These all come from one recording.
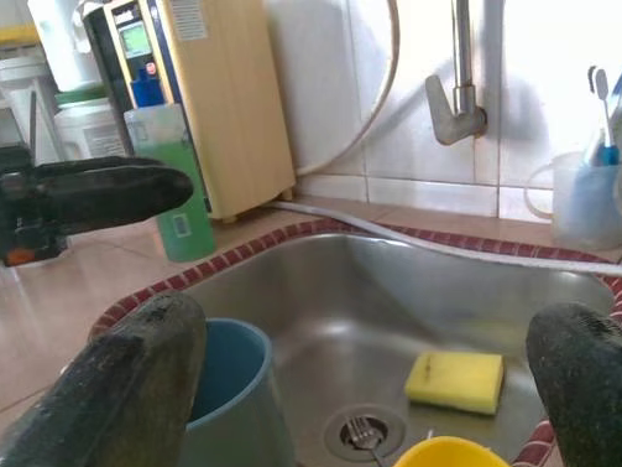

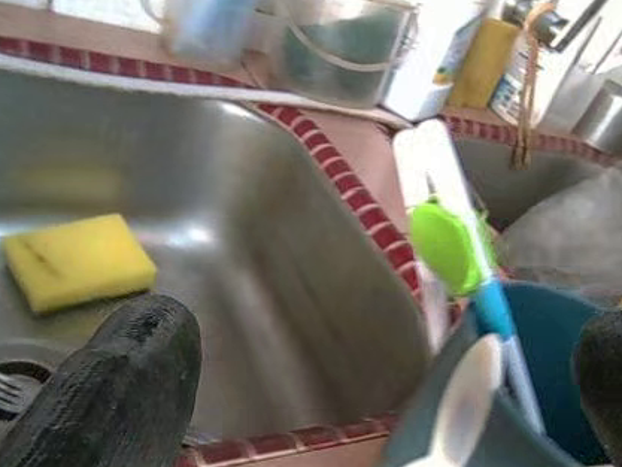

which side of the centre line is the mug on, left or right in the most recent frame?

Left.

